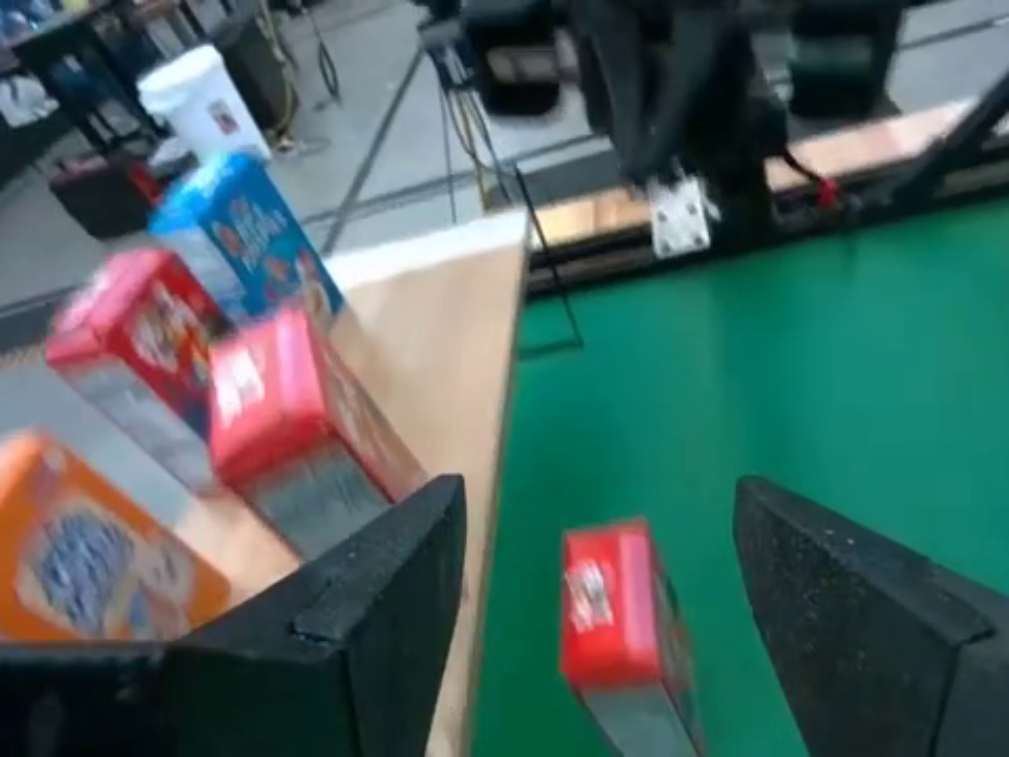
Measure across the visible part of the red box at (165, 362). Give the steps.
Real span ≈ 8.0 cm
Edges: (114, 421), (216, 306)
Span in the image = sqrt((216 - 114)^2 + (421 - 306)^2) = 154 px
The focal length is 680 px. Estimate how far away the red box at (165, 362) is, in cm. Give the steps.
Distance = focal length * real span / span in the image = 680 * 8.0 / 154 = 35.3 cm
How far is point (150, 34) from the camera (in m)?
3.593
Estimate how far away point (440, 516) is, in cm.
8.8
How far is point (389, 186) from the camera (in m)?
3.022
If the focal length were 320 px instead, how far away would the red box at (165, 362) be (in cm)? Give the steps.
Distance = focal length * real span / span in the image = 320 * 8.0 / 154 = 16.6 cm
